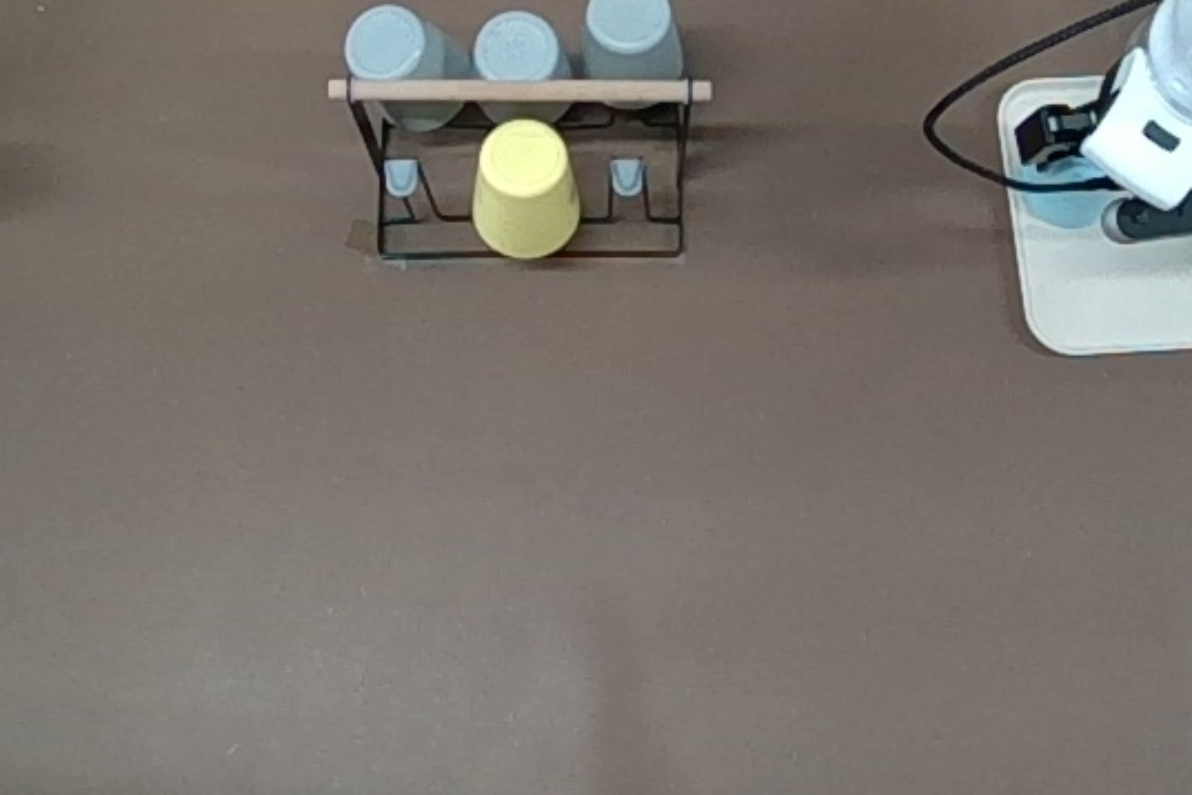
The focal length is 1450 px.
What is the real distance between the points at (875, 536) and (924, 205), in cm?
25.7
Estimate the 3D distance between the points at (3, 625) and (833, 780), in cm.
58.7
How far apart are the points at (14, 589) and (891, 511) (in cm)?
62.8
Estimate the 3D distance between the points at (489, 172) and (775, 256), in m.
0.263
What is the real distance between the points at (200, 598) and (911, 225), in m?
0.592
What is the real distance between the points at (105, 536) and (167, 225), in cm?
23.7
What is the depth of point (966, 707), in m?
1.000
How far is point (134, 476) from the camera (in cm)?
105.1
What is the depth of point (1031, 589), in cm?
102.6
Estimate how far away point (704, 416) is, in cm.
106.8
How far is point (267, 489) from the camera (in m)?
1.049
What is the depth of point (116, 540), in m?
1.039
